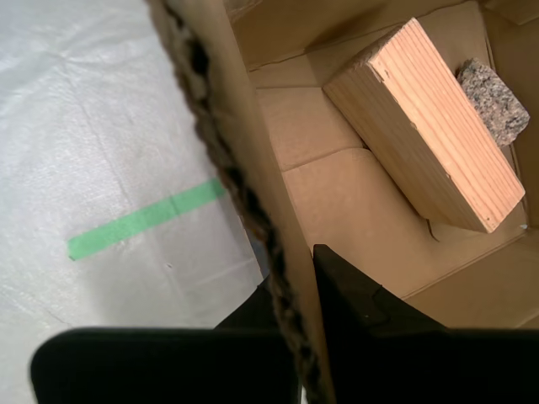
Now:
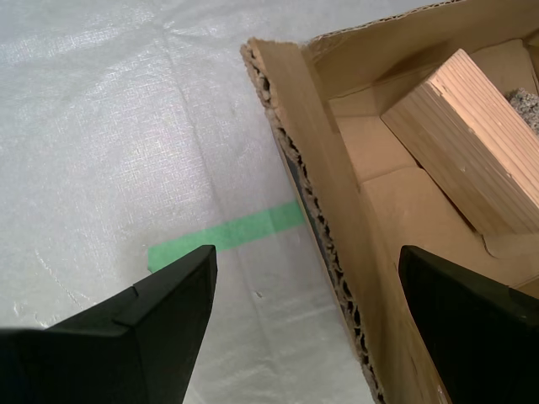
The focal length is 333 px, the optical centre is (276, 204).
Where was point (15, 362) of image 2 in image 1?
on the gripper
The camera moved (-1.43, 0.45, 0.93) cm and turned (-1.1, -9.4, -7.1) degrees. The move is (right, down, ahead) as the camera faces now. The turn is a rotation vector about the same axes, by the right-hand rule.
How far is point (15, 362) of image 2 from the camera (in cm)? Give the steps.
Same point in image 1: it moves with the camera, so can't triangulate
Estimated depth ≈ 3.5 cm
